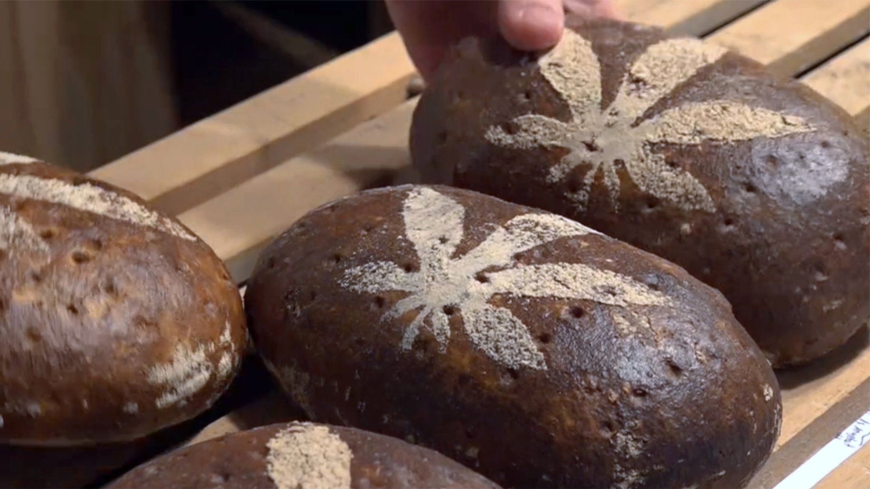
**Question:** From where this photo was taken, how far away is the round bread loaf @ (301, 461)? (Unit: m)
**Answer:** 0.777

